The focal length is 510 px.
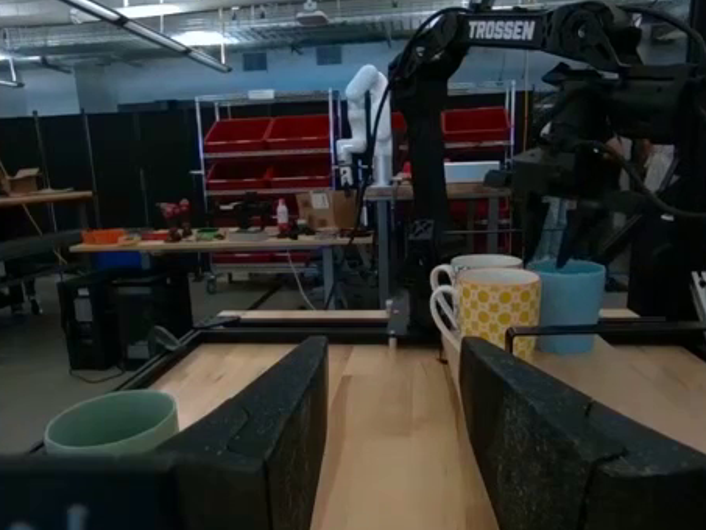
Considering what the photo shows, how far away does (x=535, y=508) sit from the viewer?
0.07 m

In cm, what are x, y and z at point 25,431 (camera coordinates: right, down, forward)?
(-144.6, 73.4, 220.6)

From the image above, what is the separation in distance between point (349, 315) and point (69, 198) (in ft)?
10.89

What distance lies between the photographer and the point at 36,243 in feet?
10.81

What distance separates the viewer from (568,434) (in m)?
0.06

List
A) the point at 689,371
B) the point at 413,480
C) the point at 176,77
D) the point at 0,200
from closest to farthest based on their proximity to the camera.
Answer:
the point at 413,480 → the point at 689,371 → the point at 0,200 → the point at 176,77

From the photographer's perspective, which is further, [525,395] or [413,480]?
[413,480]

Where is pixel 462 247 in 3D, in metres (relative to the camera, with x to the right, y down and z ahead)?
(0.156, -0.025, 0.723)

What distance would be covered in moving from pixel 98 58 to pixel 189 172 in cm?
193.5

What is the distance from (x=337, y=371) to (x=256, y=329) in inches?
8.14

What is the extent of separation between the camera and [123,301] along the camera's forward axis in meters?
2.74

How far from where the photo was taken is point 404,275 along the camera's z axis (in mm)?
754

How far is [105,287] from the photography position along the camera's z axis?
2777mm

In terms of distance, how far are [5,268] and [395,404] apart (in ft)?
12.36

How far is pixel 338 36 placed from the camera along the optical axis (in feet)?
16.85

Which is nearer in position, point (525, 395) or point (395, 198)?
point (525, 395)

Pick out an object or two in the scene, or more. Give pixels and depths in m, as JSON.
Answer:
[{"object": "blue mug", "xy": [568, 307], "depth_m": 0.575}, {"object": "yellow-dotted mug", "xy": [497, 309], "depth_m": 0.510}, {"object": "green mug", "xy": [112, 423], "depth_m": 0.394}]

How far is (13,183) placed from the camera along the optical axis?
138.10 inches
